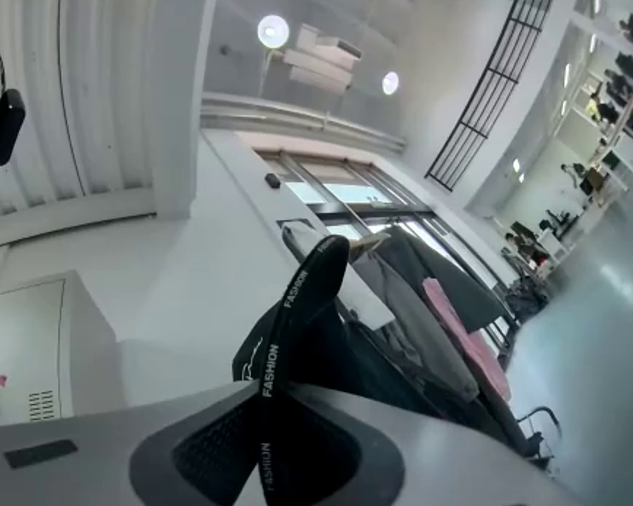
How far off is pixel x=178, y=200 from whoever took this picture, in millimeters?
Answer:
1277 millimeters, roughly.
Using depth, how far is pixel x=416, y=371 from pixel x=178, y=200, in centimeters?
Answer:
I get 152.8 centimeters.
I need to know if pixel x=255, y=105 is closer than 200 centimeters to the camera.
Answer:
Nope.
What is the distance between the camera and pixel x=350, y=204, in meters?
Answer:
Somewhere near 3.078 meters.
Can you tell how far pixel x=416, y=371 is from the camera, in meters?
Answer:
Its depth is about 0.402 meters.
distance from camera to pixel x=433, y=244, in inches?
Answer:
Maybe 136.7 inches.
